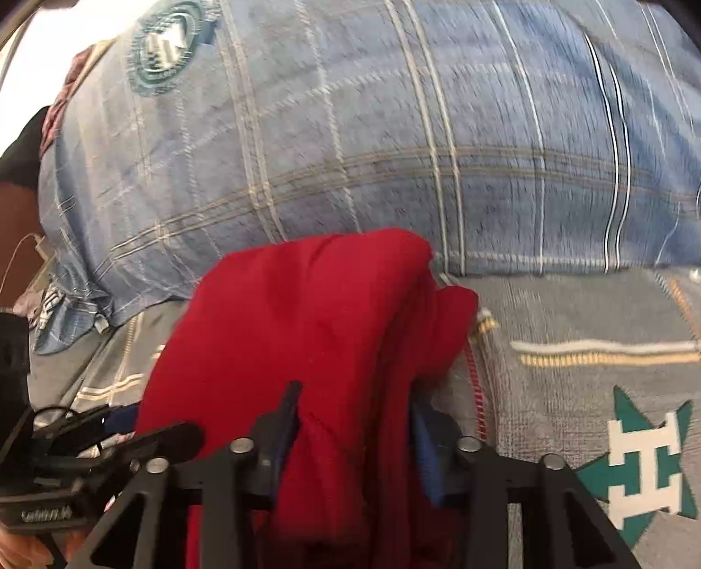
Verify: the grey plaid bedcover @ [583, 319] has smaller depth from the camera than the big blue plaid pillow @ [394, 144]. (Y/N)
Y
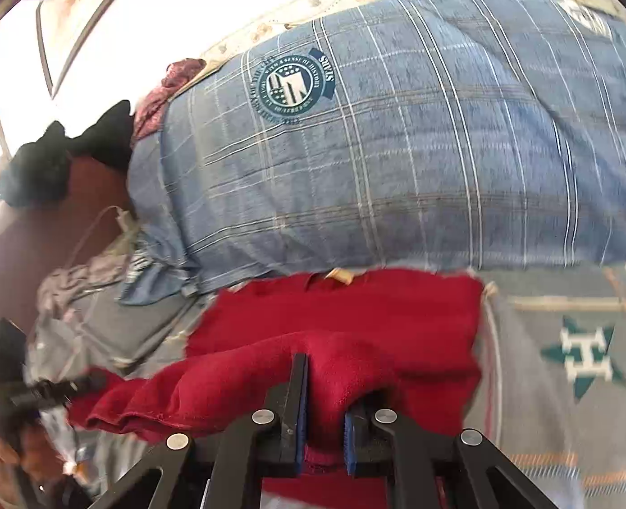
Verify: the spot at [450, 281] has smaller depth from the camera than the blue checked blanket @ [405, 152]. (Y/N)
Y
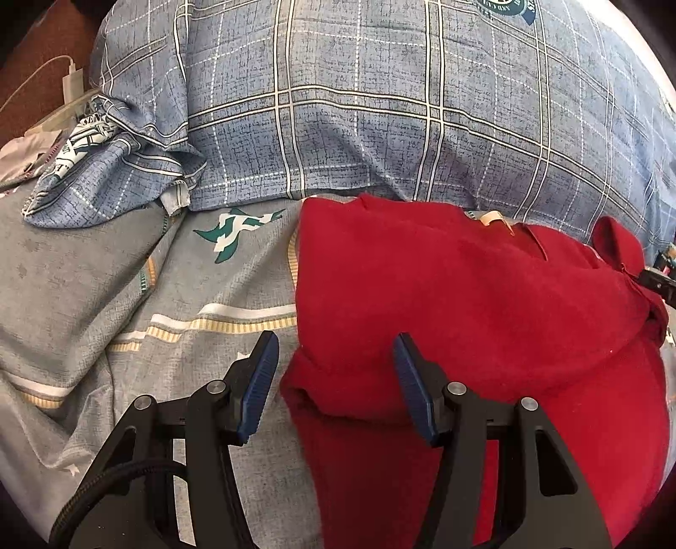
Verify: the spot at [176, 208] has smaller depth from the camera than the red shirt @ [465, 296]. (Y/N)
N
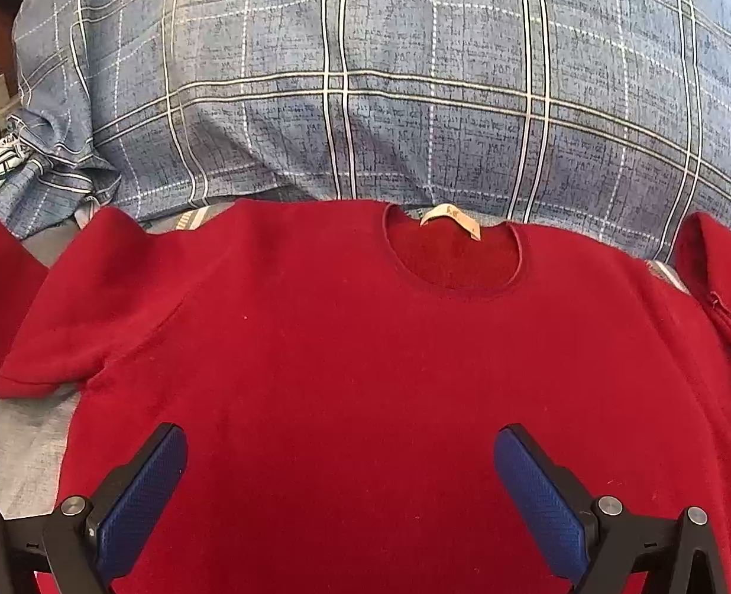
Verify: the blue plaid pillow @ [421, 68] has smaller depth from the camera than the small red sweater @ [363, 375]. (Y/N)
N
